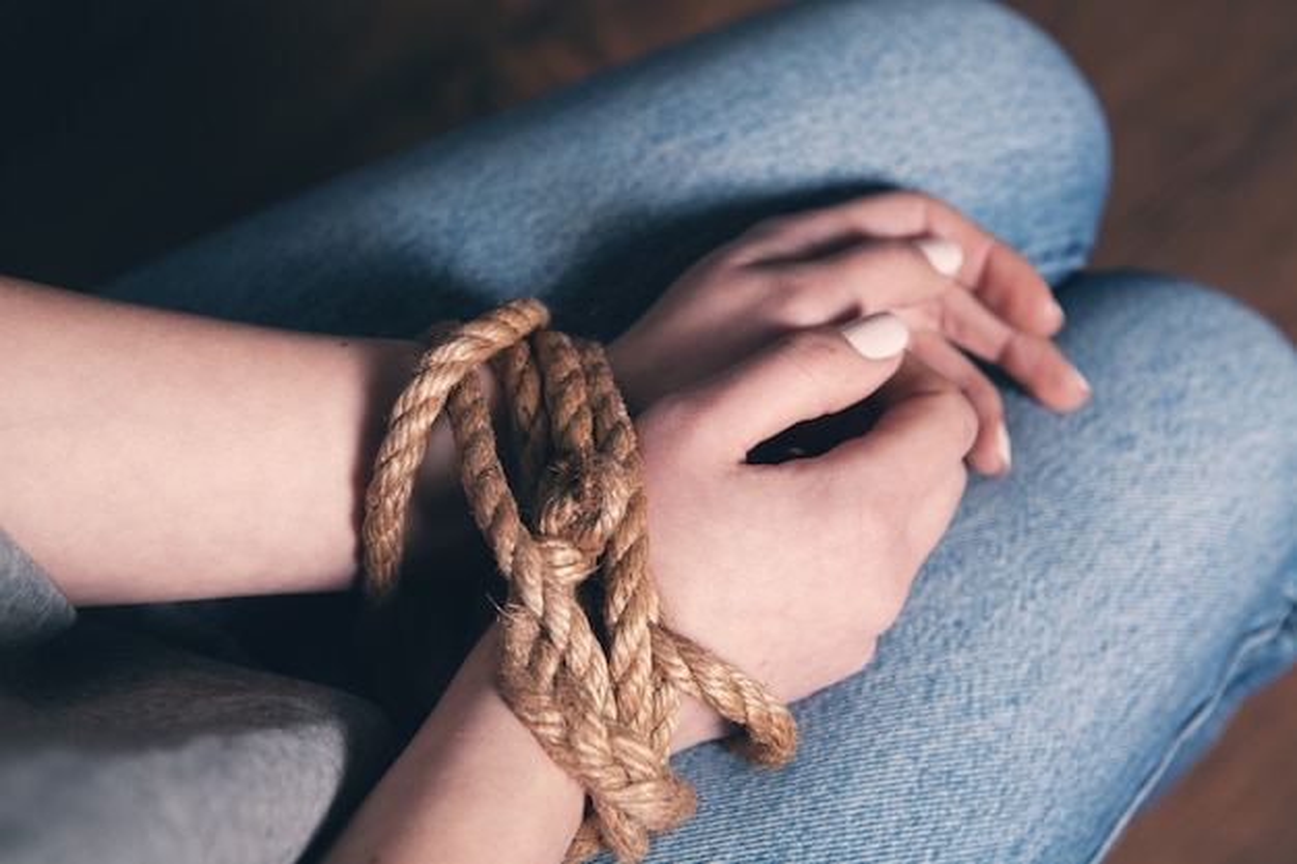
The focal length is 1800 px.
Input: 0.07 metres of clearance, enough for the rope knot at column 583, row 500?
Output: Yes.
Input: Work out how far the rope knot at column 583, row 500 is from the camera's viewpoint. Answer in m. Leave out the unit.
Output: 0.585
